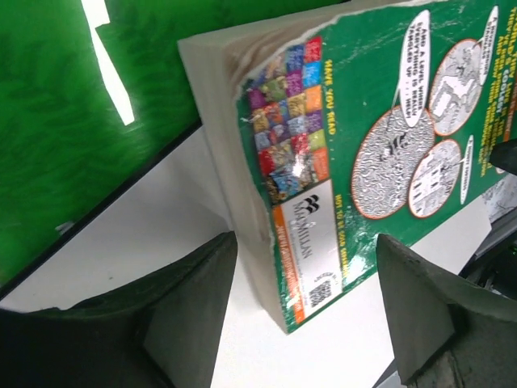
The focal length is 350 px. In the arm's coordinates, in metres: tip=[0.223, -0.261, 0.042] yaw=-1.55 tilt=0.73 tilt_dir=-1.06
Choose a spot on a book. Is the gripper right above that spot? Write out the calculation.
Book: at (363, 96)
Where the gripper would land: (304, 241)
Gap right in the image ≈ 0.024 m
Gap up in the image ≈ 0.060 m
Image right, in the arm's axes = (cos(yaw), sin(yaw)) = (cos(-1.55), sin(-1.55)) = (0.021, -1.000)
Image up, in the arm's axes = (-sin(yaw), cos(yaw)) = (1.000, 0.021)
Move = gap right · image right + gap up · image up = 0.024 · (0.021, -1.000) + 0.060 · (1.000, 0.021) = (0.061, -0.023) m
Goal = tip + move = (0.223, -0.261) + (0.061, -0.023) = (0.284, -0.284) m
Distance to move = √(0.061² + (-0.023)²) = 0.065 m
Lined up (within 0.02 m)? 0.065 ≥ 0.02, so no
